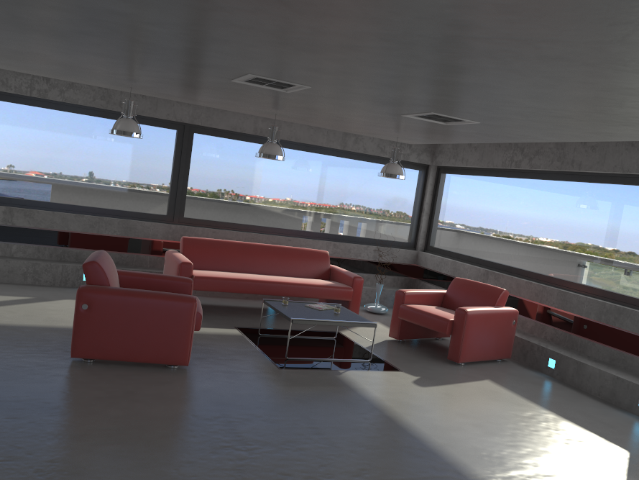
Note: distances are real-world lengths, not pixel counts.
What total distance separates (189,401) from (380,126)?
4.22 metres

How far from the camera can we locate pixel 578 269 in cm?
806

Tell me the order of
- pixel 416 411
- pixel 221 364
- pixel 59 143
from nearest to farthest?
pixel 416 411 → pixel 221 364 → pixel 59 143

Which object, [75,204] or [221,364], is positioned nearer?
[221,364]

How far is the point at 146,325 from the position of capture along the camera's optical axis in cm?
560

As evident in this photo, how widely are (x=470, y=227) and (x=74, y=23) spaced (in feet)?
23.8

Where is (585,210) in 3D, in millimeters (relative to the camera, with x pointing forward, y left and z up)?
(8063, -3337, 368)

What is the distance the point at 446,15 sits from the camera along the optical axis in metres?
2.89

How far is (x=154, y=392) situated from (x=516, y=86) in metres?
3.54

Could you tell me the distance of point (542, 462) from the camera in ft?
15.8

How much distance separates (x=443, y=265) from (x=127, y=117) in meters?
5.49

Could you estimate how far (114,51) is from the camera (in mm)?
5081

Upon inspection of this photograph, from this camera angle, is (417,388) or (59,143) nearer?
(417,388)

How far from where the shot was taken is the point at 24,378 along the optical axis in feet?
16.2

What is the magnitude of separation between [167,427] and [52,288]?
4.69 meters

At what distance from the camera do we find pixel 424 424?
525 cm

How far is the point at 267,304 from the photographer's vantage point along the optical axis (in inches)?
287

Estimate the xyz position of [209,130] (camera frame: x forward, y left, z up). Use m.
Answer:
(9.50, 1.64, 1.63)

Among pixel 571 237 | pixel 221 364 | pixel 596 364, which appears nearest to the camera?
pixel 221 364

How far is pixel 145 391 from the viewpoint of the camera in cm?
505

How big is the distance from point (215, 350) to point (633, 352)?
4.53 meters

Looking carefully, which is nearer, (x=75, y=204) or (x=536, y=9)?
(x=536, y=9)

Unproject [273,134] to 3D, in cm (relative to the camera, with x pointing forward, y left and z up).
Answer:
(811, 58, 133)
